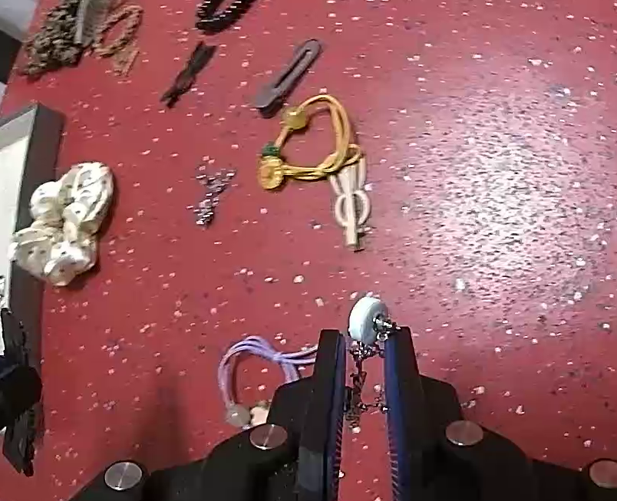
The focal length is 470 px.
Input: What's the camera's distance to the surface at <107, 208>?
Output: 328 mm.
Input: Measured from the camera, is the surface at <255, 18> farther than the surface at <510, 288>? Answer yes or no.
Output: Yes.
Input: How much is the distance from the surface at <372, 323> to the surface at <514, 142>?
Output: 135 mm.
